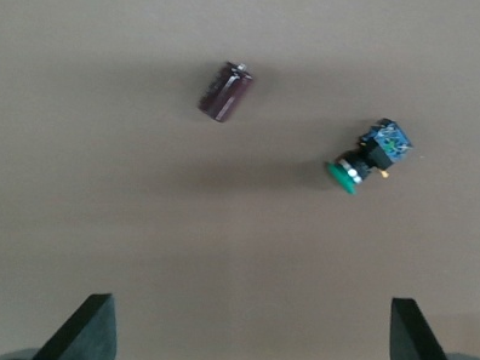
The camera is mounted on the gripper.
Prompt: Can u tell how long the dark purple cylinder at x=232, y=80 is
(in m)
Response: 0.057m

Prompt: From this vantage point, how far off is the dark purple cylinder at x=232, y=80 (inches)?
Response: 16.8in

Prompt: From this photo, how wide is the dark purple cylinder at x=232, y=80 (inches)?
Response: 1.1in

